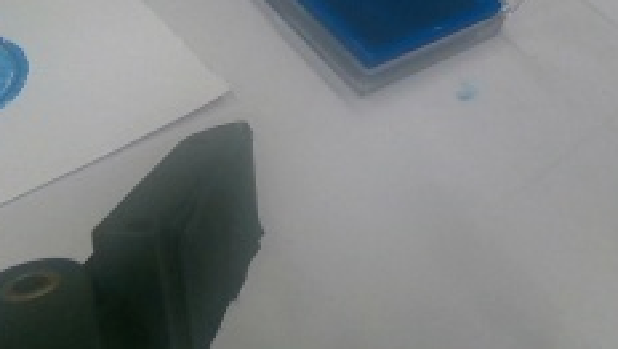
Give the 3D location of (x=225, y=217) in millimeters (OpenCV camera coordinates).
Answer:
(-12, 6, 87)

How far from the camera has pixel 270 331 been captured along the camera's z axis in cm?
16.6

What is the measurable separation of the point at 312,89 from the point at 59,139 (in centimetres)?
8.7

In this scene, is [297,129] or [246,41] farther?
[246,41]

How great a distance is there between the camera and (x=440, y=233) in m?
0.191

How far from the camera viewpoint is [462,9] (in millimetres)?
243

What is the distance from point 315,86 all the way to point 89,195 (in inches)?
3.46

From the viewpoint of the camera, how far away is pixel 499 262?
0.614 ft

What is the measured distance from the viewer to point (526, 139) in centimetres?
22.2

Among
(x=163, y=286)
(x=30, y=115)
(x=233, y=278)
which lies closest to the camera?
(x=163, y=286)

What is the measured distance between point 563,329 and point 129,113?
159 mm

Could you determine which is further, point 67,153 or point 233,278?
point 67,153

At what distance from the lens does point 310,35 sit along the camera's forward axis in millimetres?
235

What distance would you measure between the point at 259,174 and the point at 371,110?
5.3 cm

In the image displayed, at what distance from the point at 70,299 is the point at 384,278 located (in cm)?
12.3

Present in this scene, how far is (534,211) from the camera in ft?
0.661

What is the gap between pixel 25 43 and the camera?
0.714ft

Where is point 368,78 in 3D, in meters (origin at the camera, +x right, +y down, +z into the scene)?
(0.023, -0.037, 0.219)

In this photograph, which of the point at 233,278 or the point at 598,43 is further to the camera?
the point at 598,43

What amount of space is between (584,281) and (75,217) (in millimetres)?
161

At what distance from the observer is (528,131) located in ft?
0.739

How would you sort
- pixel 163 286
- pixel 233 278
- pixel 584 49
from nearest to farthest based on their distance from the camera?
pixel 163 286, pixel 233 278, pixel 584 49

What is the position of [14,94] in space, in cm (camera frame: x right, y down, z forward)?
(-9.5, -2.7, 20.4)
